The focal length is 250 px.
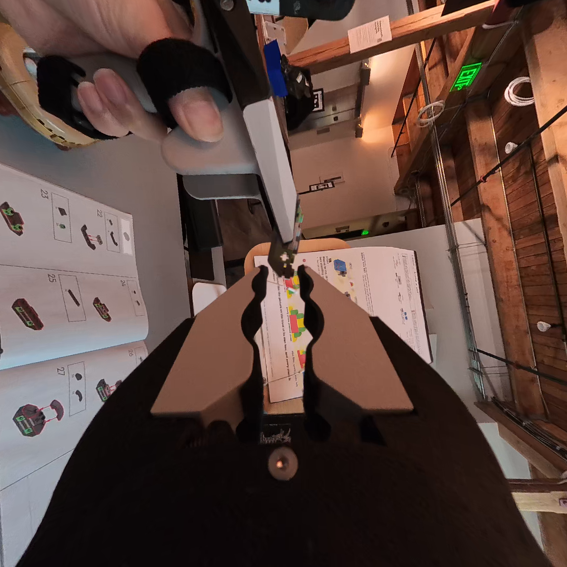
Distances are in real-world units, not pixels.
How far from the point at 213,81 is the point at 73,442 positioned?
358mm

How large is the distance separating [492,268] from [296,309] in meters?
4.47

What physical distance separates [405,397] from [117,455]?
70mm

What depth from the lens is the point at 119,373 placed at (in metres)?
0.33

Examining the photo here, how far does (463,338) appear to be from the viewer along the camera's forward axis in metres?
4.04

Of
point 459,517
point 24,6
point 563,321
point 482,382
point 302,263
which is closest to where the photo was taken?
point 459,517

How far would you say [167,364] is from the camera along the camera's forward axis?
76mm

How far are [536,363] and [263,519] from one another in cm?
485.9

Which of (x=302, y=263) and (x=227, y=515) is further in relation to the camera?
(x=302, y=263)

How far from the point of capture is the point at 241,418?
0.240ft

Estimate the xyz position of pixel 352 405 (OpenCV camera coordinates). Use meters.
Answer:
(0.018, 0.032, 0.064)

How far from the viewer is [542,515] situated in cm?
319.1

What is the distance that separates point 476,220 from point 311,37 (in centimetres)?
444.7

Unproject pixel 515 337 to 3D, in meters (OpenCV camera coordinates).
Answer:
(3.219, 0.758, 3.410)

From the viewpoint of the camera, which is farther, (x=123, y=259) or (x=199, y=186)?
(x=123, y=259)

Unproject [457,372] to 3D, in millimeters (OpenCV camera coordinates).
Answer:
(2874, 1466, 4057)

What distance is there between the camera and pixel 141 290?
395 mm

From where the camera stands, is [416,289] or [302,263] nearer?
[302,263]

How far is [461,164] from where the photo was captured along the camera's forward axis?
4503mm

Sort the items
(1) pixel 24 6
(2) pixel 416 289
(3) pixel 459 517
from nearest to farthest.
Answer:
(3) pixel 459 517, (1) pixel 24 6, (2) pixel 416 289

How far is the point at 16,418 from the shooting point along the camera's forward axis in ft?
0.74

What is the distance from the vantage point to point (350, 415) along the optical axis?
0.06 m

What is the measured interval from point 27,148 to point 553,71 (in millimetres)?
3999
